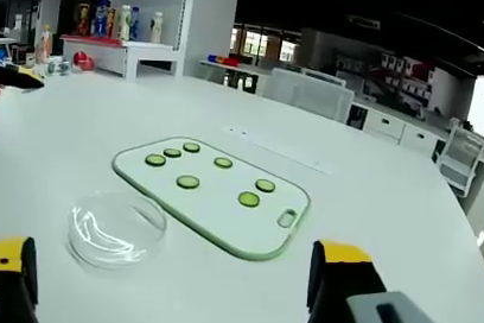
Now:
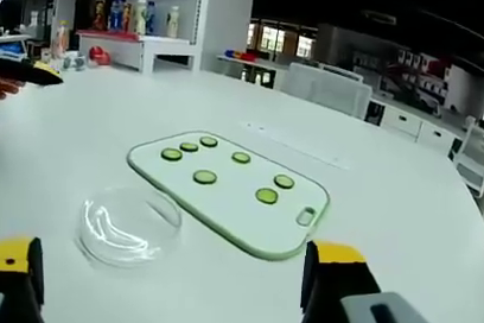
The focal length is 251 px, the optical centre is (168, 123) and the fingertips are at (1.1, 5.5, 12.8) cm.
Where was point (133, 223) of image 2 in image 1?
[119, 227]
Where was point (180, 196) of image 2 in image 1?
[165, 200]
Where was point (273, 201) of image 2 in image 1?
[255, 204]
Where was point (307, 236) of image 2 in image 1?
[289, 237]
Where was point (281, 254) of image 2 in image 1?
[263, 255]
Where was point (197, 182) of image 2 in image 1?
[180, 186]
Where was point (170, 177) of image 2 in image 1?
[154, 182]
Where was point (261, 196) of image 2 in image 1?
[243, 199]
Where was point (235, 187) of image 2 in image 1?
[217, 191]
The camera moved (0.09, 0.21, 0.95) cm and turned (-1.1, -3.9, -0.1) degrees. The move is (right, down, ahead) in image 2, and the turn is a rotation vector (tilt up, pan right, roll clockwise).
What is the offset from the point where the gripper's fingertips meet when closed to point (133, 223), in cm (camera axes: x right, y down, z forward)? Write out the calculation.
Match in image 1: (119, 227)
Lens distortion: small
Without the rotation = (119, 227) rotated by (1.1, 3.9, 0.1) degrees = (137, 220)
Parallax in x = 137 - 133 = 4 px, too small to triangulate
Depth ≈ 25.1 cm
Right of the camera ≈ -3.7 cm
Down from the camera ≈ 10.7 cm
From the fingertips = (right, down, depth) - fingertips = (-3.7, 10.7, 25.1) - (1.1, 5.5, 12.8) = (-4.8, 5.2, 12.3) cm
Would the fingertips close on that exact spot? no
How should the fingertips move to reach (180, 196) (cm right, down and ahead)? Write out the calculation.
Match in image 1: (165, 200)
Lens distortion: small
Without the rotation = (165, 200) rotated by (1.1, 3.9, 0.1) degrees = (182, 195)
Parallax in x = 182 - 180 = 2 px, too small to triangulate
Depth ≈ 29.7 cm
Right of the camera ≈ 1.5 cm
Down from the camera ≈ 8.9 cm
From the fingertips = (right, down, depth) - fingertips = (1.5, 8.9, 29.7) - (1.1, 5.5, 12.8) = (0.4, 3.4, 16.9) cm
Would the fingertips close on that exact spot? no
